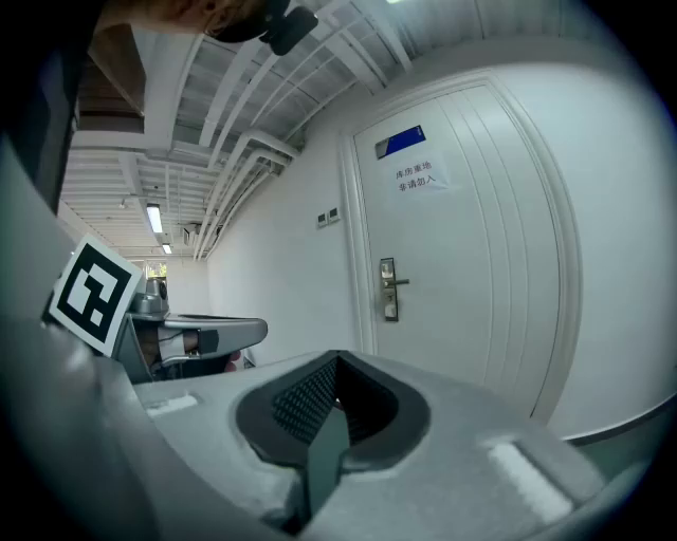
* **shallower of the spot at (257, 142) and the spot at (216, 210):** The spot at (257, 142).
* **3D dist the spot at (191, 287) to the spot at (376, 126):** 611.2 centimeters.
* **the spot at (294, 132) depth estimate:** 110.9 centimeters.
* **camera range to the spot at (191, 287):** 405.5 centimeters.
* **Euclidean the spot at (257, 142)–the spot at (216, 210):** 153.6 centimeters.
